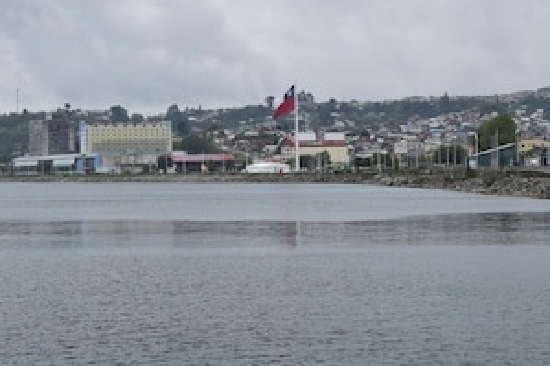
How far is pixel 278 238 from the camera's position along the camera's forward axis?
62.9 metres

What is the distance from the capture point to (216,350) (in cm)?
2614

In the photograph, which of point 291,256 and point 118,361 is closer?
point 118,361

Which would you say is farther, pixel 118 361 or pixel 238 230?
pixel 238 230

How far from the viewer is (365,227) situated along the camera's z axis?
236 ft

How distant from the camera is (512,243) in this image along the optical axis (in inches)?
2169

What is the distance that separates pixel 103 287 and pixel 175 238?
24626mm

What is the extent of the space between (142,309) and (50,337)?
504cm

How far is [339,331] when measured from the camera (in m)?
28.5

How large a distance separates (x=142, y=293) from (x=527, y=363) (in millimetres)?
16405

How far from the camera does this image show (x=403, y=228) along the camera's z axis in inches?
2708

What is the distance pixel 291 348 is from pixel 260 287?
1222 centimetres

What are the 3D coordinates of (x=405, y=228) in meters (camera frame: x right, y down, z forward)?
(7.74, 2.73, 68.72)

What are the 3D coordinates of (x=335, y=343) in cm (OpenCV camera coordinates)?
(141, 370, 2689)

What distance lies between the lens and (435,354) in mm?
25240

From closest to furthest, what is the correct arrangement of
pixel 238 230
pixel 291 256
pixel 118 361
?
pixel 118 361, pixel 291 256, pixel 238 230

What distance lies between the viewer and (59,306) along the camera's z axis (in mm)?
34546

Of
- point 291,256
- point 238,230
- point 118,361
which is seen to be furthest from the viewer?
point 238,230

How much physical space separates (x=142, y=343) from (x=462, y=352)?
752 centimetres

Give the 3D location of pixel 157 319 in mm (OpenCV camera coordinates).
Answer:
(-3163, 3662, 31346)

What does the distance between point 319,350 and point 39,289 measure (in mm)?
15798

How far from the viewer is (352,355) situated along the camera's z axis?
82.8 feet
